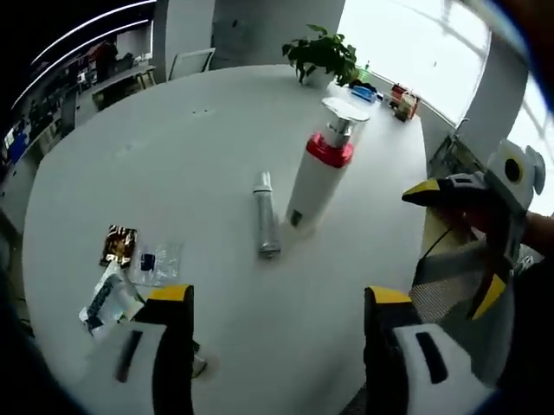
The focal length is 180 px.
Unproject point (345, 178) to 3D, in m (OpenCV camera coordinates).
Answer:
(0.125, -0.055, 0.329)

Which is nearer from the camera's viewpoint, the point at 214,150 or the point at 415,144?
the point at 214,150

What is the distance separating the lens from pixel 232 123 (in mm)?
391

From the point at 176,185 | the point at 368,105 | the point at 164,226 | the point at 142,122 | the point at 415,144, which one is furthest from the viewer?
the point at 368,105

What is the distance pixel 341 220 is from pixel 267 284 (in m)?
0.147

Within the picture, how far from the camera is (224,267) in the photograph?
0.647ft

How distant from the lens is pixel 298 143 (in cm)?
37.6

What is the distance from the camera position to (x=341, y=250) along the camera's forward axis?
236mm

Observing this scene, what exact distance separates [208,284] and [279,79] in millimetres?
927

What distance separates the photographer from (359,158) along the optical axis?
0.386m

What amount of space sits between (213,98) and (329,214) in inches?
19.97

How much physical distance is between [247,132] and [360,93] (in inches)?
35.22

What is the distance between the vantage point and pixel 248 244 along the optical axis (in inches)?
8.70

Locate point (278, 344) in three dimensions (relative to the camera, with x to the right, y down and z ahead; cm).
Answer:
(-0.2, 14.5, 15.3)

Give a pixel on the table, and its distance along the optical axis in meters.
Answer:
(172,156), 0.296 meters

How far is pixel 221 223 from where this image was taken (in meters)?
0.232

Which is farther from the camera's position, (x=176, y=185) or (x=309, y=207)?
(x=176, y=185)

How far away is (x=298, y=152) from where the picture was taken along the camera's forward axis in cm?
35.3
